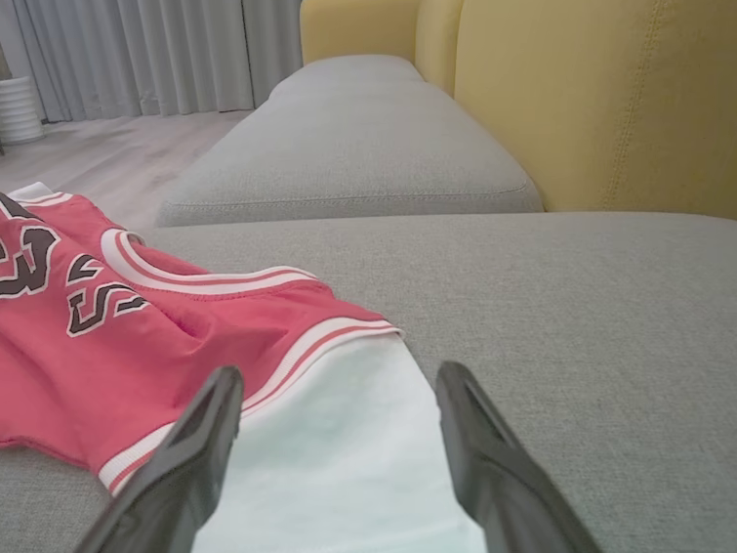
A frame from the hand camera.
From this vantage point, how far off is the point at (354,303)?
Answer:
about 30.1 centimeters
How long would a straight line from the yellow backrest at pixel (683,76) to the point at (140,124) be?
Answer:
about 358.9 centimeters
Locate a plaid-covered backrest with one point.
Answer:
I'd need a view that shows the plaid-covered backrest, and this one doesn't.
